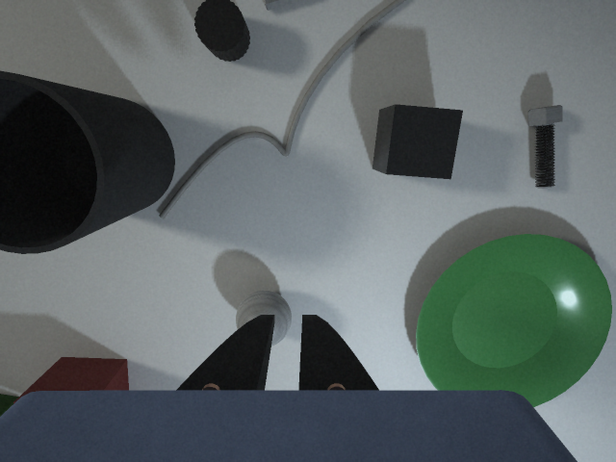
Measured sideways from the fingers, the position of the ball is 0.020 m to the left.
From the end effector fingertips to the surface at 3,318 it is 0.247 m.
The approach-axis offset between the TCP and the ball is 0.072 m.
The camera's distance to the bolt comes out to 0.242 m.
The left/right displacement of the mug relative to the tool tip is 0.155 m to the left.
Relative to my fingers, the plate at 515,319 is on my right.
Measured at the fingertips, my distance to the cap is 0.164 m.
